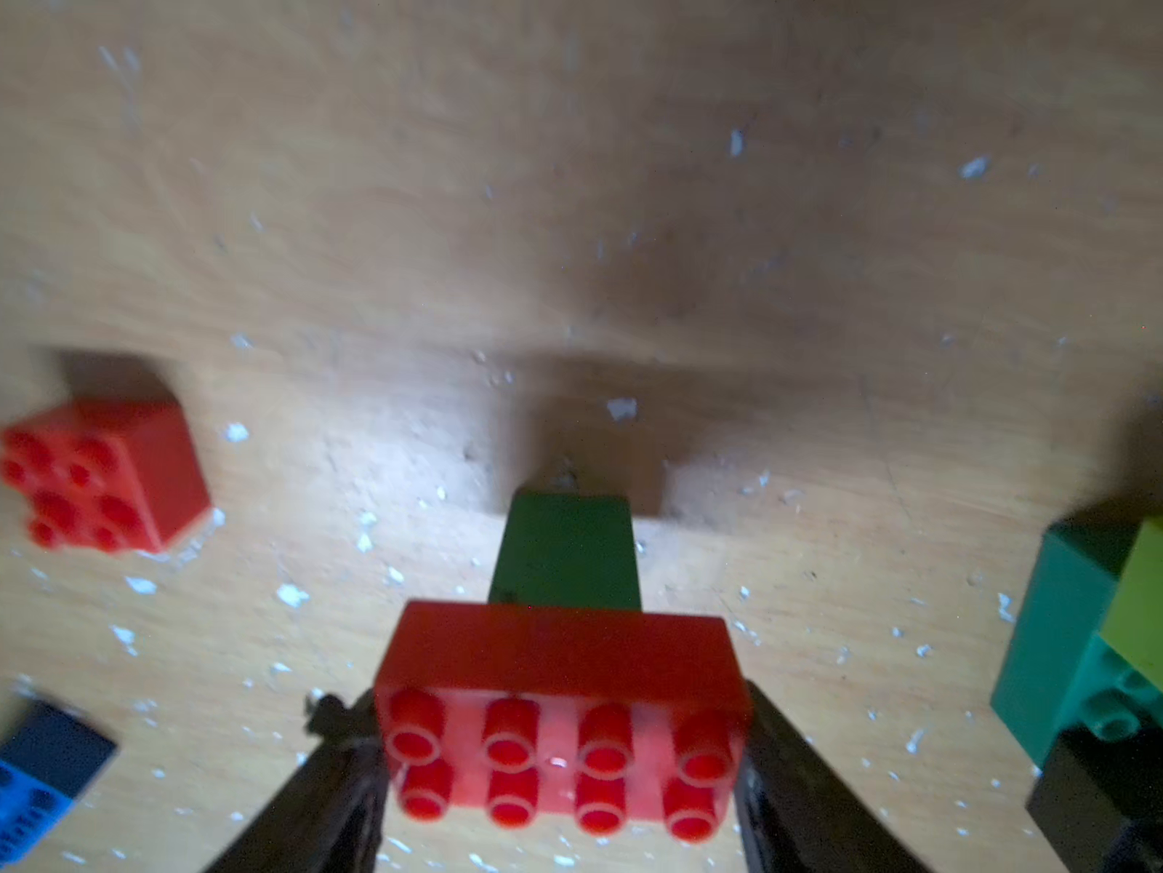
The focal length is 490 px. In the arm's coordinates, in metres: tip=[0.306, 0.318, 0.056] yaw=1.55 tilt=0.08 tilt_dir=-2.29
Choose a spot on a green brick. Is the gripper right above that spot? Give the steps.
Green brick: at (1069, 683)
Going straight down, the gripper lands at: (549, 711)
Error right in the image ≈ 0.130 m
Error up in the image ≈ -0.018 m (measured in the arm's xy plane; from this camera angle, the point appears above the landing spot)
Image right, in the arm's axes = (cos(yaw), sin(yaw)) = (cos(1.55), sin(1.55)) = (0.021, 1.000)
Image up, in the arm's axes = (-sin(yaw), cos(yaw)) = (-1.000, 0.021)
Move = error right × image right + error up × image up = 0.130 × (0.021, 1.000) + (-0.018) × (-1.000, 0.021) = (0.021, 0.130) m
Target = tip + move = (0.306, 0.318) + (0.021, 0.130) = (0.327, 0.448) m
Distance to move = √(0.021² + 0.130²) = 0.132 m
Lined up (within 0.02 m)? 0.132 ≥ 0.02, so no
